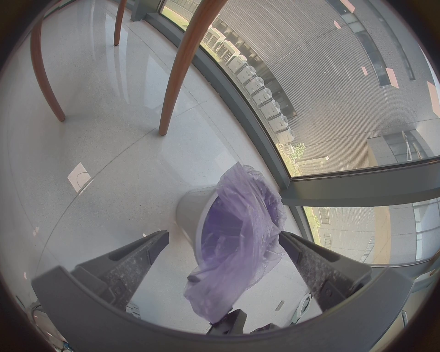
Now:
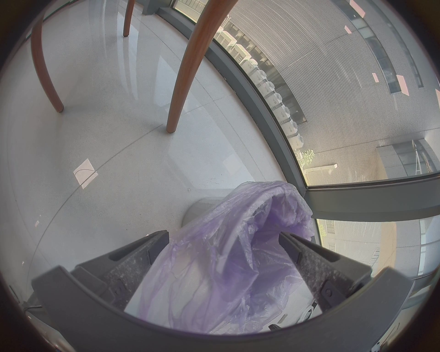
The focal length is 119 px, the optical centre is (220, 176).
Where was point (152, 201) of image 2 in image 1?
[150, 195]
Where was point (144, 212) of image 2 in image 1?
[143, 205]
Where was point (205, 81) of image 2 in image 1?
[191, 86]
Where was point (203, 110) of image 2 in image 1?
[190, 113]
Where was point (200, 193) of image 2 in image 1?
[191, 186]
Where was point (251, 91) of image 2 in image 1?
[234, 92]
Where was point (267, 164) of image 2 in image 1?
[251, 159]
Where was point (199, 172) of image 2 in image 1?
[189, 168]
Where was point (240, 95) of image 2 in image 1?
[224, 97]
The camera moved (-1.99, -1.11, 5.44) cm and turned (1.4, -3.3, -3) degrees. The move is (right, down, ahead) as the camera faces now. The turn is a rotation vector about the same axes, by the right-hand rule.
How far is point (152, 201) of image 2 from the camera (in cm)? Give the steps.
In image 1: (150, 195)
Lens distortion: too large to triangulate
Depth ≈ 27.2 cm
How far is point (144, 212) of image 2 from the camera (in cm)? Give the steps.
In image 1: (143, 205)
Lens distortion: too large to triangulate
Depth ≈ 25.9 cm
